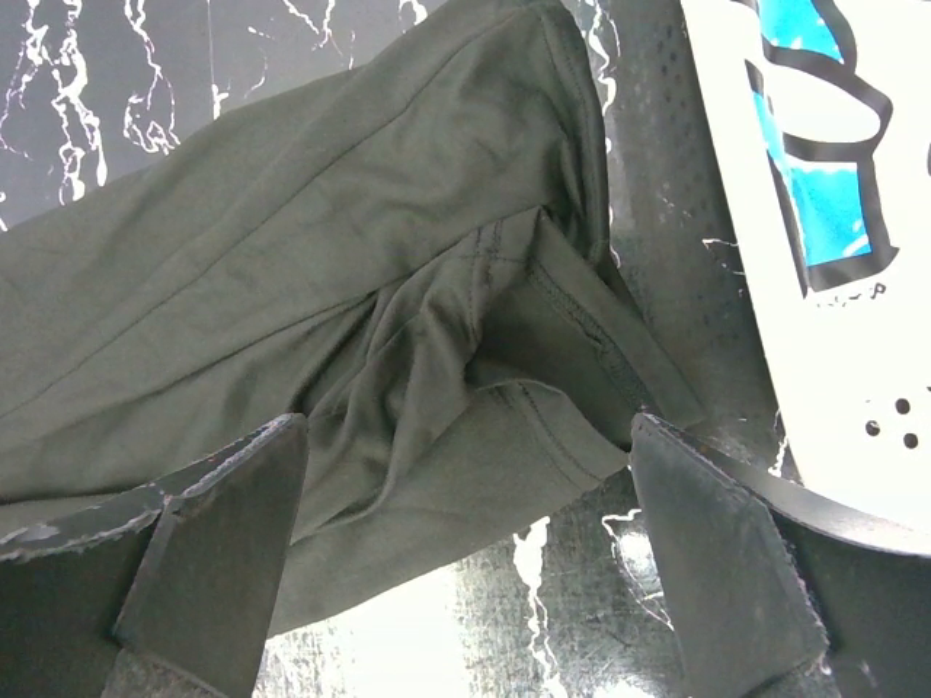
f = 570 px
Along the gripper's pointing direction, the cloth at (370, 253) lies ahead of the fingertips by 4.1 inches.
Compared with the fingertips, the cloth at (370, 253) sits off to the side by 1.6 inches to the left.
